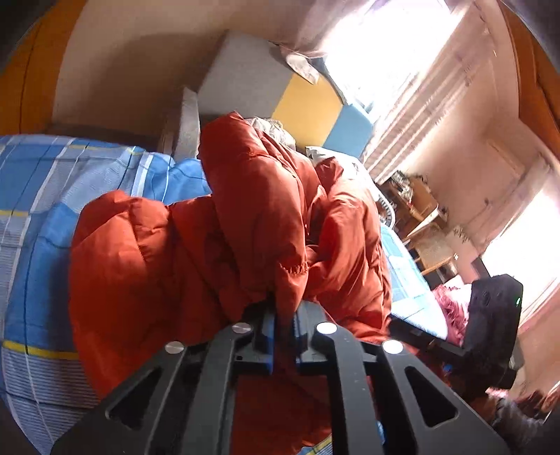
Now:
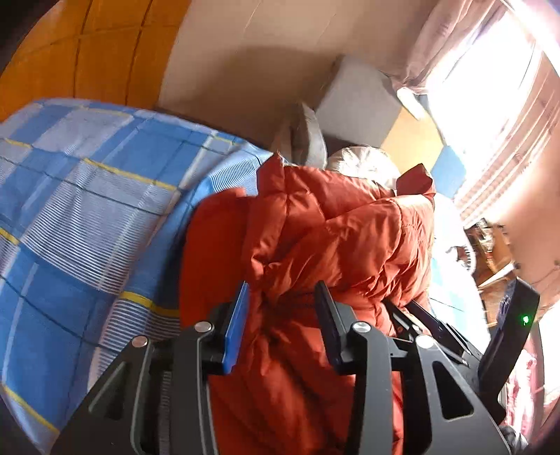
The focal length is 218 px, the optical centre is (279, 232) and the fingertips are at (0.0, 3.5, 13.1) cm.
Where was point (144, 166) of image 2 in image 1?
[6, 198]
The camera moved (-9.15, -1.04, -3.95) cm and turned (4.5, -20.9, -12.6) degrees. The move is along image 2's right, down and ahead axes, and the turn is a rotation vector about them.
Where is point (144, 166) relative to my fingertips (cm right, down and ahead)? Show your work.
In image 1: (6, 198)
Lens distortion: too large to triangulate
Estimated depth ≈ 24.7 cm
Right of the camera ≈ -18.7 cm
Down from the camera ≈ -9.1 cm
Offset = (right, down, depth) − fingertips = (-18.7, -9.1, 24.7) − (0.0, 3.5, 13.1) = (-18.7, -12.6, 11.6) cm
Between the fingers? no
